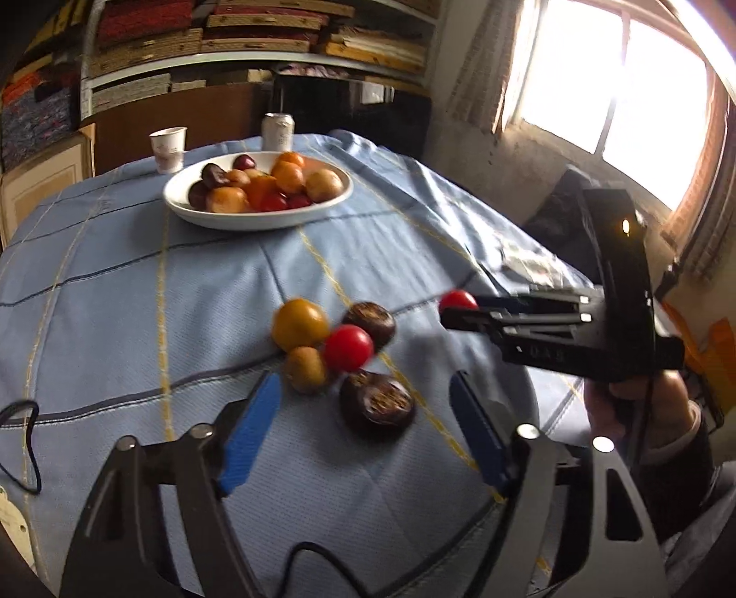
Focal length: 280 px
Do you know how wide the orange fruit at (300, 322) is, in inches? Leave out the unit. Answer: 1.5
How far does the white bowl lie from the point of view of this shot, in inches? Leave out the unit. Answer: 11.7
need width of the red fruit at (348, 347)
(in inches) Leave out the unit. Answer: 1.1
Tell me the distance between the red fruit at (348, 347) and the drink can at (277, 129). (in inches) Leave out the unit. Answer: 19.9
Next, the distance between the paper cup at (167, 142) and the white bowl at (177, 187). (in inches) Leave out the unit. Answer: 7.1
